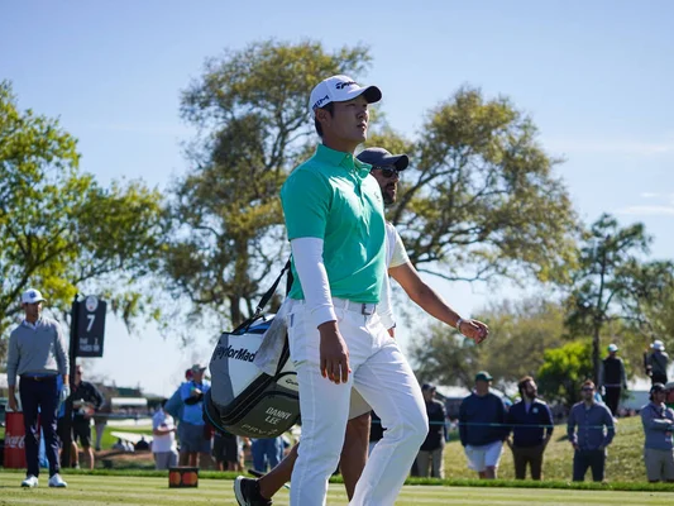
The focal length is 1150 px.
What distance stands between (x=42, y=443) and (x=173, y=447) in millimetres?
3351

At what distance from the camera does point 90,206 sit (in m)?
42.7

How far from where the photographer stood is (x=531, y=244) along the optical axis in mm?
40944

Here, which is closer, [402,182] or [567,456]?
[567,456]

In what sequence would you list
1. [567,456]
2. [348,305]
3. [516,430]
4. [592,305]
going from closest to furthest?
[348,305] < [516,430] < [567,456] < [592,305]

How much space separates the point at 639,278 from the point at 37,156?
43.7 meters

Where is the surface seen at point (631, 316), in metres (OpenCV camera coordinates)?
(18.75, 4.06, 72.85)

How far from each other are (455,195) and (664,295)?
35.8 meters

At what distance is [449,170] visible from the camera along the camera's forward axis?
41.1 metres

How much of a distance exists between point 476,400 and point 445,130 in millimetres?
22038

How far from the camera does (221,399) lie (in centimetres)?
610

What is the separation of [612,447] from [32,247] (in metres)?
23.0

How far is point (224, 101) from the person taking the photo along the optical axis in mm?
41222

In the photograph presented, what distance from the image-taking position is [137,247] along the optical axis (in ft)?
141

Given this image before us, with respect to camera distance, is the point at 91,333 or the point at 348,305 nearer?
the point at 348,305

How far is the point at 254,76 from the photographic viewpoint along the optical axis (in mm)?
41276

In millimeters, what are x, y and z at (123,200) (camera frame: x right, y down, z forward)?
(-8038, -1974, 43224)

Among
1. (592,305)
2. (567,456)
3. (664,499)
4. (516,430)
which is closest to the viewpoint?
(664,499)

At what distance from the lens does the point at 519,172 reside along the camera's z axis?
40916 mm

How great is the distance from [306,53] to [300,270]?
37.5 m

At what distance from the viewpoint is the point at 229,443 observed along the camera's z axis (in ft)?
71.4

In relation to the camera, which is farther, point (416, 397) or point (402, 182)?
point (402, 182)

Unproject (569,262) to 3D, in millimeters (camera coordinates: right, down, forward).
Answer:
(8385, 342, 41276)
